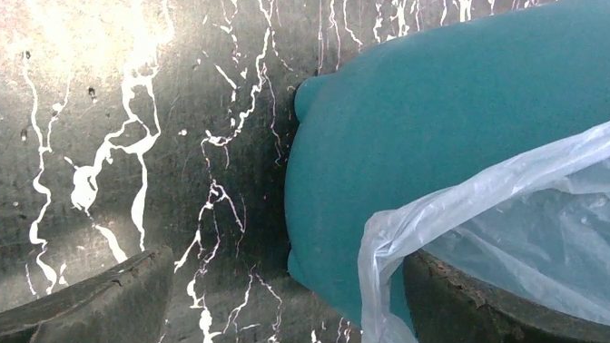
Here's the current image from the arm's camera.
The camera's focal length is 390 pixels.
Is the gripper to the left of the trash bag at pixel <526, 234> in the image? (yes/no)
yes

